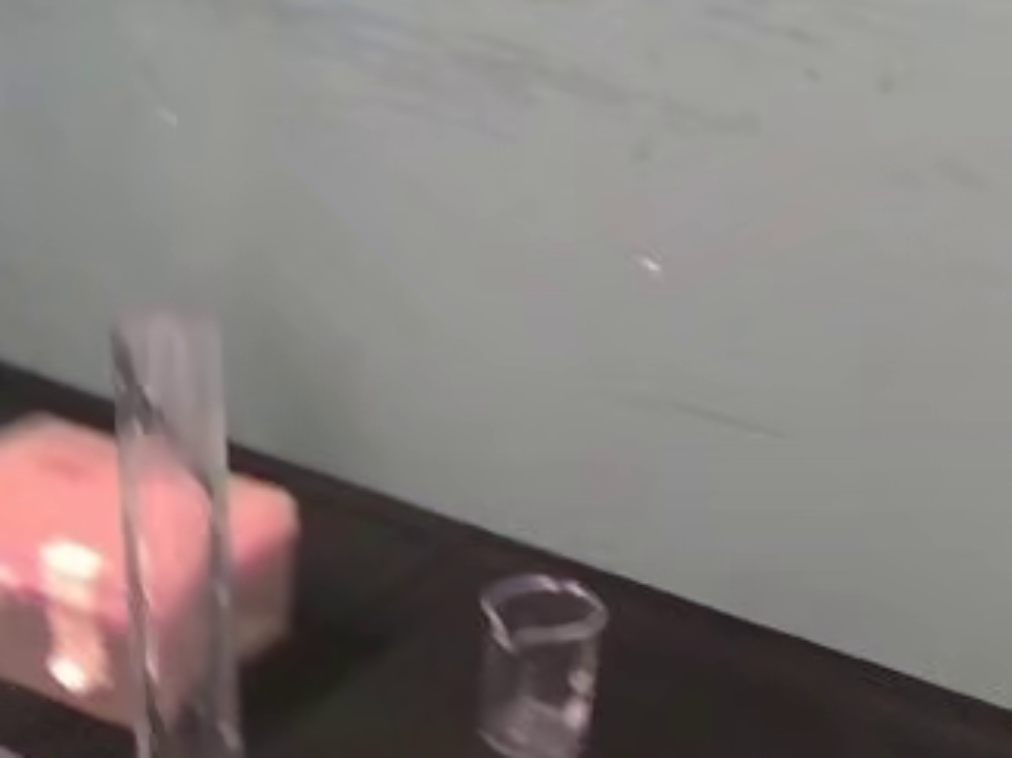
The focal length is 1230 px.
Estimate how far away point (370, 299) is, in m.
0.889
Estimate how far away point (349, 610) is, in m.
0.480
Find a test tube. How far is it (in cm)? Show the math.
Location: (175, 554)
Edges: (133, 673), (233, 667)
Span in the image = sqrt((233 - 133)^2 + (673 - 667)^2) = 100 px
Actual span ≈ 1.7 cm
Depth = focal length * actual span / span in the image = 1230 * 1.7 / 100 = 20.9 cm
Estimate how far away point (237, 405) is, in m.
0.986
